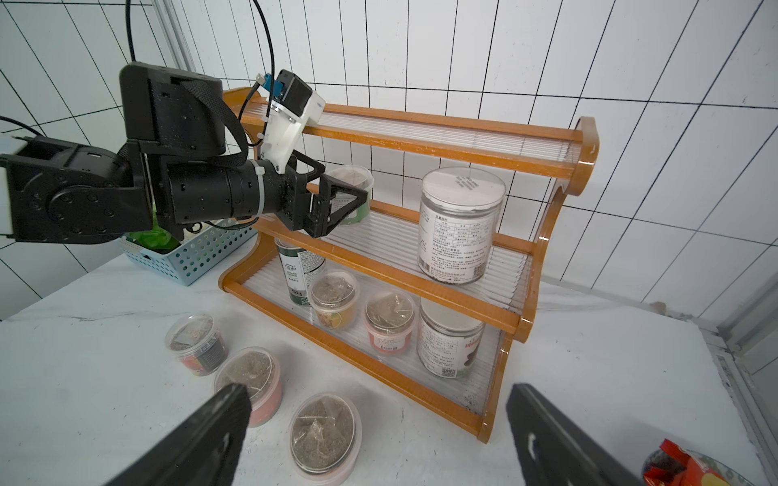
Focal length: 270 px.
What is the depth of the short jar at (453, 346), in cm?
33.0
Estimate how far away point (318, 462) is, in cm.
26.9
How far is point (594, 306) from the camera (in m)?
0.477
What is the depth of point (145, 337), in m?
0.460
